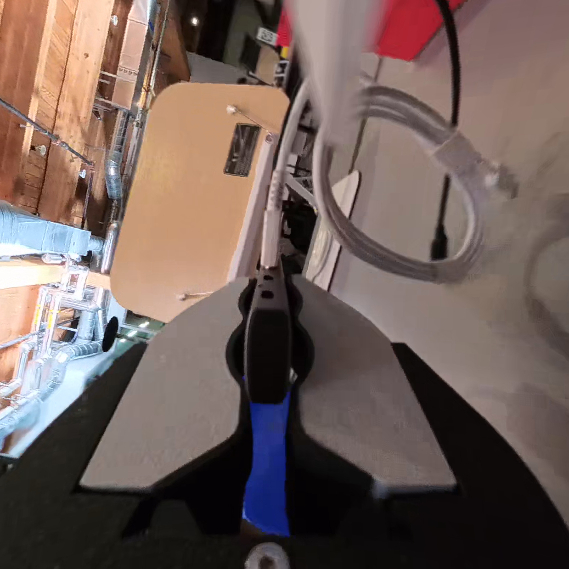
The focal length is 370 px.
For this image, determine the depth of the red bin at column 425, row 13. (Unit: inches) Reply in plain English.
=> Looking through the camera, the red bin at column 425, row 13 is about 14.3 inches away.
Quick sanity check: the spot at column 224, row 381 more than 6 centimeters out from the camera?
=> Yes.
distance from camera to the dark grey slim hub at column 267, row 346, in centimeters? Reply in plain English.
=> The dark grey slim hub at column 267, row 346 is at a depth of 7.7 centimeters.
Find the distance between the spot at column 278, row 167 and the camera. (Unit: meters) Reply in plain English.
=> From where the picture was taken, the spot at column 278, row 167 is about 0.148 meters away.
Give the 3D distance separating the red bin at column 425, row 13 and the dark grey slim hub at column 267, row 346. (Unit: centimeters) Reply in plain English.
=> The real-world distance between the red bin at column 425, row 13 and the dark grey slim hub at column 267, row 346 is approximately 41.0 centimeters.
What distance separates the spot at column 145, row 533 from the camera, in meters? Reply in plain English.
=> The spot at column 145, row 533 sits 0.057 meters from the camera.
